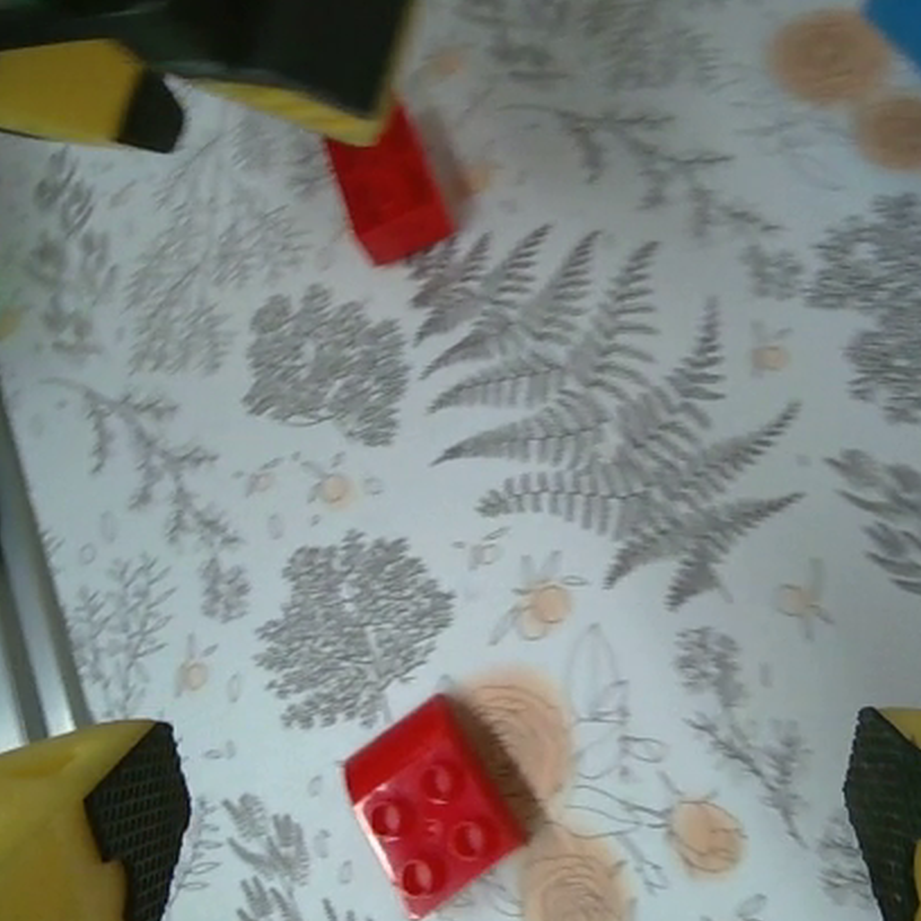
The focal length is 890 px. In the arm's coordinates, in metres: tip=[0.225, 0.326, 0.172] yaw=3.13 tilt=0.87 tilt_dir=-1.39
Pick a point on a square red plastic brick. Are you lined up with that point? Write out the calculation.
Square red plastic brick: at (430, 811)
Where the gripper would land if lowered straight down: (639, 785)
Offset right in the image: about -0.053 m
Offset up in the image: about -0.006 m
Image right, in the arm's axes = (cos(yaw), sin(yaw)) = (cos(3.13), sin(3.13)) = (-1.000, 0.012)
Image up, in the arm's axes = (-sin(yaw), cos(yaw)) = (-0.012, -1.000)
Move = offset right * image right + offset up * image up = -0.053 * (-1.000, 0.012) + (-0.006) * (-0.012, -1.000) = (0.053, 0.005) m
Goal = tip + move = (0.225, 0.326) + (0.053, 0.005) = (0.278, 0.331) m
Distance to move = sqrt(0.053^2 + 0.005^2) = 0.053 m
Lined up (within 0.02 m)? 0.053 >= 0.02, so no
